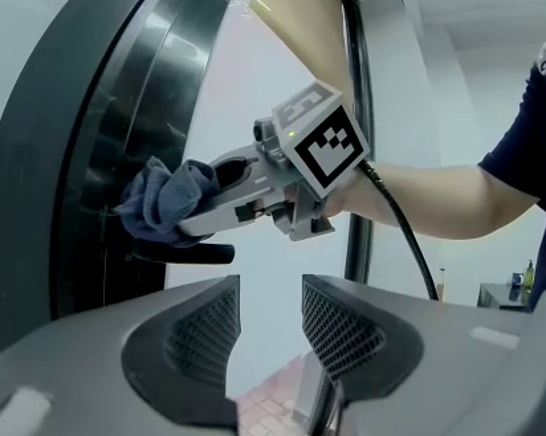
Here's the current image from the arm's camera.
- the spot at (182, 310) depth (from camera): 0.08 m.
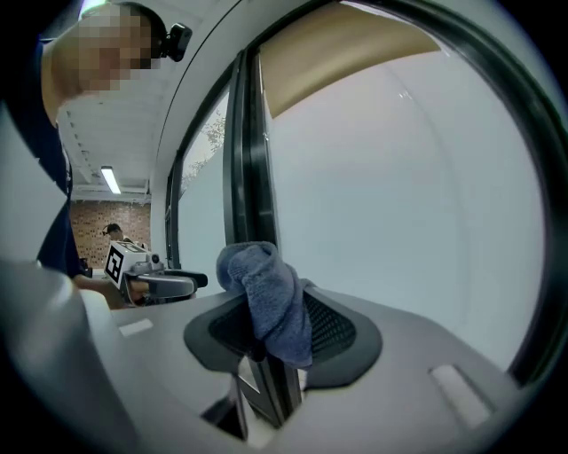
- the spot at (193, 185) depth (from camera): 1.02 m.
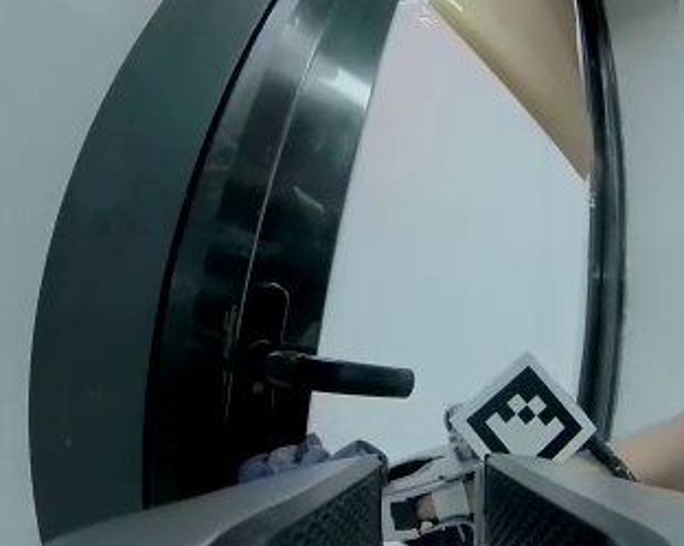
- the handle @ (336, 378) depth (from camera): 0.22 m.
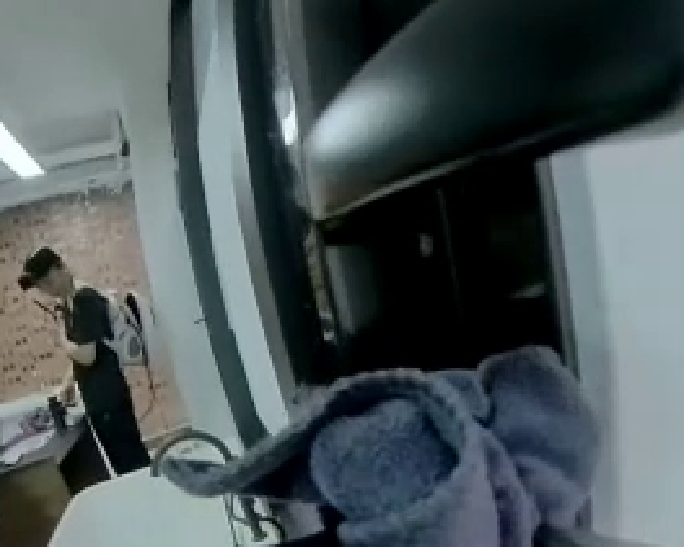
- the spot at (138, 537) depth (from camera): 1.28 m.
